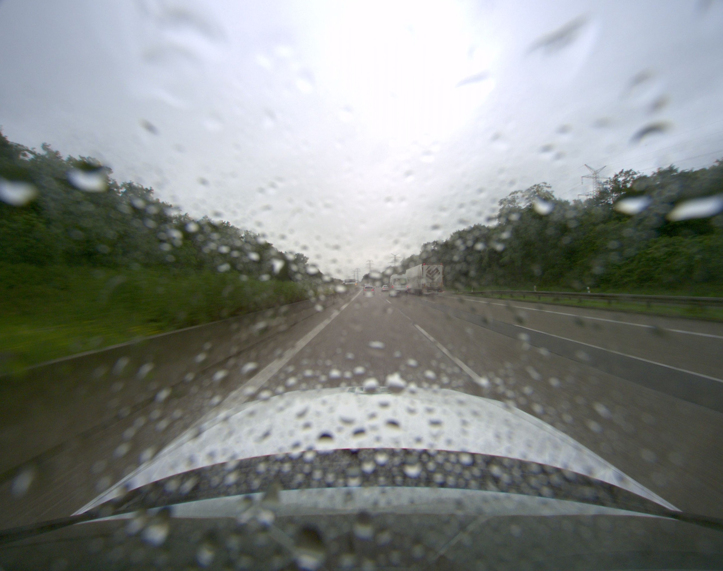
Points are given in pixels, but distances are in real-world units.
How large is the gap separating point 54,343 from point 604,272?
41.1 meters

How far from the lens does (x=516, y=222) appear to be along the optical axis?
44.9 metres

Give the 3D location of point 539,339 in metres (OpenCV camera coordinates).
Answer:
(4.63, 1.48, 7.26)

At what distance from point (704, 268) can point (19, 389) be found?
3735 centimetres

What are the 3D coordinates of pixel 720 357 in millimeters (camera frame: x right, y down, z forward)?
(6834, 1402, 5223)

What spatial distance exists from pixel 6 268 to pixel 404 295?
116 feet

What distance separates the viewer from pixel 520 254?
42.7 m

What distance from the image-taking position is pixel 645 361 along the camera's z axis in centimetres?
503

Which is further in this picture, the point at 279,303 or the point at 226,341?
the point at 279,303

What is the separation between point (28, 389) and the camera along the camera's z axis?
247 centimetres

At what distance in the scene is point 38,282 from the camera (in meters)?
23.3

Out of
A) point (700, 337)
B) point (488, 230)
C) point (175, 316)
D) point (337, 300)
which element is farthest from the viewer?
point (488, 230)

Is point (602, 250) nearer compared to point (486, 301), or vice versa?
point (486, 301)

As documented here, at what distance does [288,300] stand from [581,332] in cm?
975

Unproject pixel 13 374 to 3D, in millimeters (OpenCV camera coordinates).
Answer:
(-3131, 791, 2401)

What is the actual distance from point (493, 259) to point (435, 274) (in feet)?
86.8

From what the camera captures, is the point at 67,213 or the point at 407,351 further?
the point at 67,213

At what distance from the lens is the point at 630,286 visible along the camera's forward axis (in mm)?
27778

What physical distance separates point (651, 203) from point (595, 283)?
12.7m

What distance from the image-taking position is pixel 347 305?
20.6m

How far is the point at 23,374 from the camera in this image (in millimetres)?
2469

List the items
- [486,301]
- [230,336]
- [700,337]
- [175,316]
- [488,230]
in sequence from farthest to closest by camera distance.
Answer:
[488,230], [486,301], [700,337], [230,336], [175,316]

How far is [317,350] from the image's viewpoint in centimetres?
647
